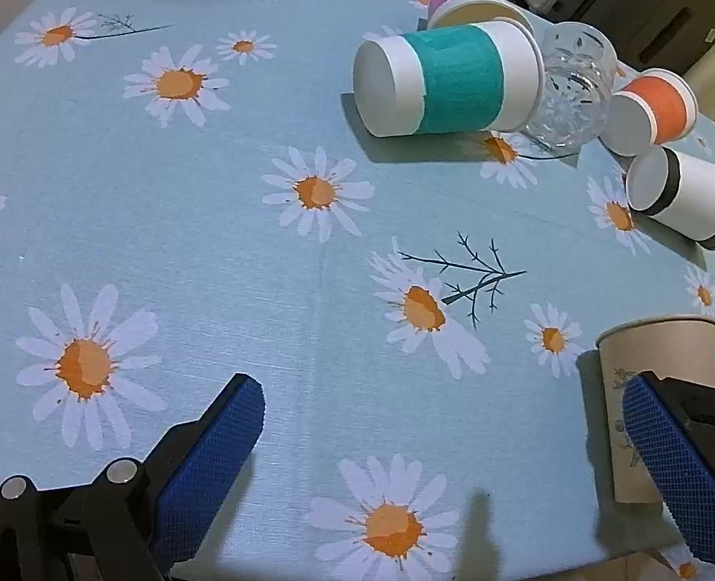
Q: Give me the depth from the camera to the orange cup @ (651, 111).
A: The camera is 27.4 cm from the orange cup @ (651, 111).
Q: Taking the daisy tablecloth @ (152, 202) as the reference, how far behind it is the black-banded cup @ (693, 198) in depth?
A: That's about 6.4 cm.
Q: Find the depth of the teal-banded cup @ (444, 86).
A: About 20.5 cm.
